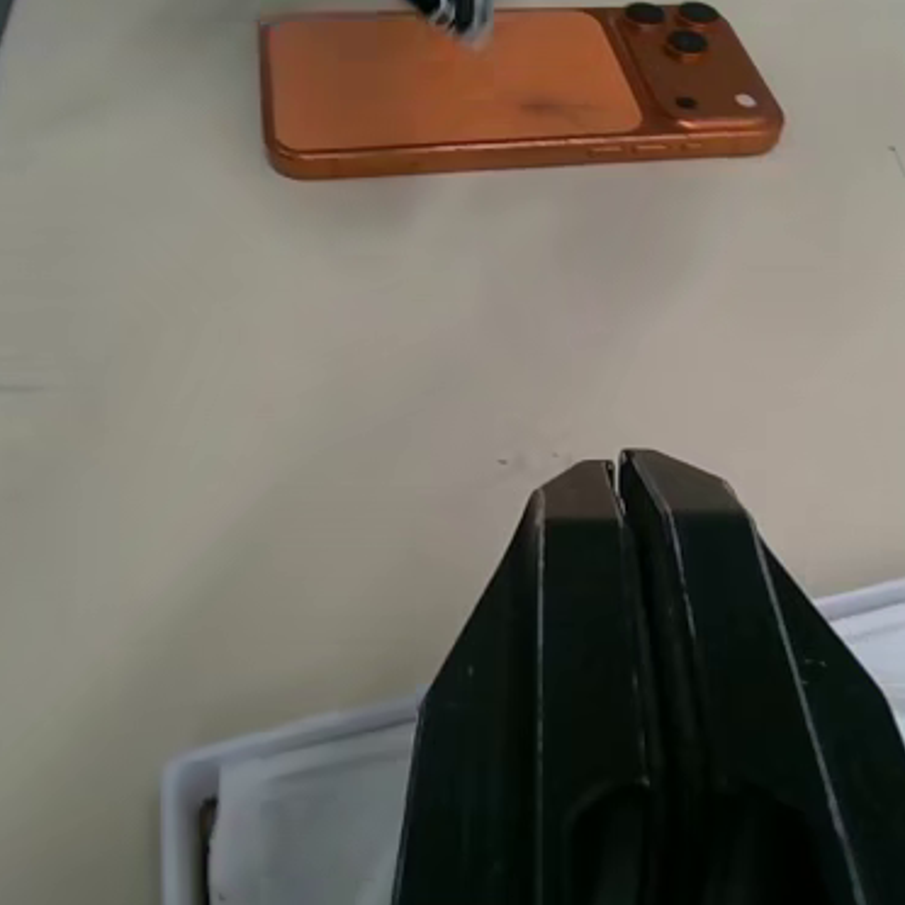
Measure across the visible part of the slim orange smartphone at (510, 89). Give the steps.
True size ≈ 15.6 cm
Edge pixels: (264, 98), (763, 80)
Size in the image = sqrt((763 - 264)^2 + (98 - 80)^2) = 499 px
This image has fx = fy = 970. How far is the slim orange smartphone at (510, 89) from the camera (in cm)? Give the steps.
Depth = focal length * true size / size in the image = 970 * 15.6 / 499 = 30.3 cm
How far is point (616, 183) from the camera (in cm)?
29.0
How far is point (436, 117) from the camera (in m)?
0.281
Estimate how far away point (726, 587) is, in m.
0.069
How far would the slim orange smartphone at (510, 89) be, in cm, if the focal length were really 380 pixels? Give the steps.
Depth = focal length * true size / size in the image = 380 * 15.6 / 499 = 11.9 cm
